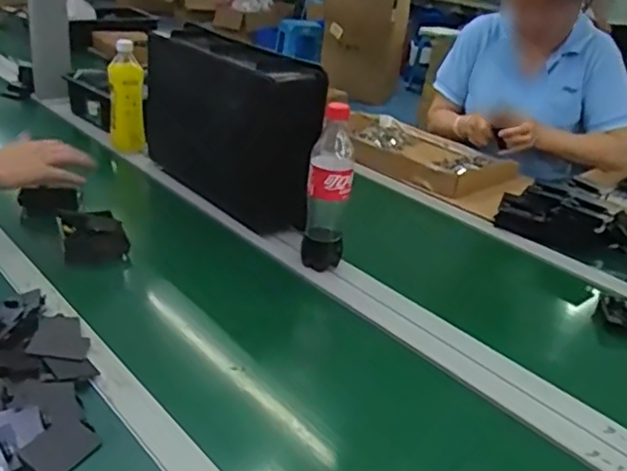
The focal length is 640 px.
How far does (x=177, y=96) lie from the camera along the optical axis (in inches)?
46.92

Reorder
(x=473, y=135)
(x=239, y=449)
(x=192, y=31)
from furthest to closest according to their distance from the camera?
(x=473, y=135)
(x=192, y=31)
(x=239, y=449)

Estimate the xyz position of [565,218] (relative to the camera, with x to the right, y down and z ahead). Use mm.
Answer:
(445, -30, 1133)

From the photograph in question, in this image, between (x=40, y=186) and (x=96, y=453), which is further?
(x=40, y=186)

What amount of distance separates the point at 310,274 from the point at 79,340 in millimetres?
336

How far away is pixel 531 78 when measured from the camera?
5.035 ft

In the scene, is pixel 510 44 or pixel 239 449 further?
pixel 510 44

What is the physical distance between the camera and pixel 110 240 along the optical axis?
36.90 inches

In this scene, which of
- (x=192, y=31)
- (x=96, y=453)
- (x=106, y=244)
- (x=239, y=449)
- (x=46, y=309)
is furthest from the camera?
(x=192, y=31)

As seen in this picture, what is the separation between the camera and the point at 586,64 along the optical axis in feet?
4.91

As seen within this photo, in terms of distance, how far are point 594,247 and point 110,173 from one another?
0.94m

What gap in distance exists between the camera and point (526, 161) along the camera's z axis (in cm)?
155.9

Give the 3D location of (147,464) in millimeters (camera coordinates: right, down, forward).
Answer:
(-159, 219, 613)

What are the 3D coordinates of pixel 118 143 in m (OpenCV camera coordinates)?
(-0.409, -0.192, 1.343)

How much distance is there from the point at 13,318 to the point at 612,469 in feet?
2.20

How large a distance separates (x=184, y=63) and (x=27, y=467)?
2.498ft

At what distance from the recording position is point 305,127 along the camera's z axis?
105.0cm

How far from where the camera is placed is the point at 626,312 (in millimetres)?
919

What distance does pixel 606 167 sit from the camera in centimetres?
149.1

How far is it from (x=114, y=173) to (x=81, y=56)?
1258 millimetres

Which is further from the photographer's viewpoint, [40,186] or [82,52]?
[82,52]

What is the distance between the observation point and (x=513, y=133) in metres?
1.43

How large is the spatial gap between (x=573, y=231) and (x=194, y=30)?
2.610 ft
